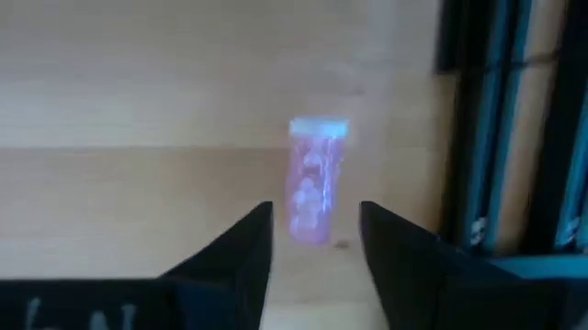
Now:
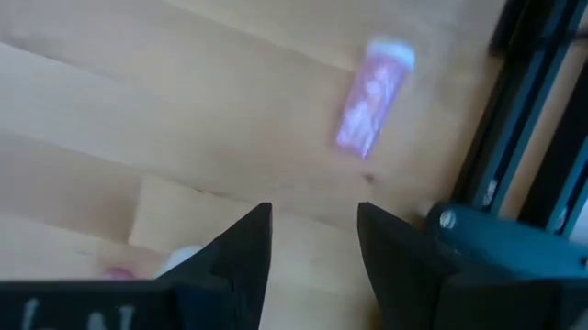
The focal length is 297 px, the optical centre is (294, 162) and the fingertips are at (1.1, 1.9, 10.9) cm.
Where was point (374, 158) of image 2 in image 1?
[339, 223]
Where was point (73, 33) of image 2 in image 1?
out of view
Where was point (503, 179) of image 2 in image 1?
[488, 215]
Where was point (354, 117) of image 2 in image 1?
[301, 198]
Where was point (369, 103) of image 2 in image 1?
[314, 175]
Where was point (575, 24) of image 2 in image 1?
[520, 46]
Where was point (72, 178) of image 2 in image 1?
out of view
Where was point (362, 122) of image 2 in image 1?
[310, 200]
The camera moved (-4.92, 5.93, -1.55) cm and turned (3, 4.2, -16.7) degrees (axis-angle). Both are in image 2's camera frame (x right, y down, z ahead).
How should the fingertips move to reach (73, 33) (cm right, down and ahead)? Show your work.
In image 1: out of view, so can't triangulate
Depth: about 15.9 cm
Right of the camera: about -12.0 cm
Down from the camera: about -7.0 cm
From the fingertips = (right, down, depth) - fingertips = (-12.0, -7.0, 15.9) - (1.1, 1.9, 10.9) = (-13.1, -8.9, 5.0) cm
Between the fingers? no
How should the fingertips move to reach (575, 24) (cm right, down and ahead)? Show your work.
In image 1: (520, 46)
Lens distortion: small
With the camera's turn undone = (520, 46) rotated by (-3, -4.2, 16.7) degrees = (505, 131)
Disparity in y = 131 - 24 = 107 px
Pixels from centre = 131 - 162 = -31 px
Depth = (focal length * move down - pixels from centre * move ahead) / disparity = (297 * 5.93 - (-31) * (-1.55)) / 107 = (1761.21 - 48.05) / 107 = 1713.16 / 107 = 16.0 cm
Right of the camera: about 15.4 cm
Down from the camera: about -7.5 cm
From the fingertips = (right, down, depth) - fingertips = (15.4, -7.5, 16.0) - (1.1, 1.9, 10.9) = (14.3, -9.4, 5.1) cm
Between the fingers? no
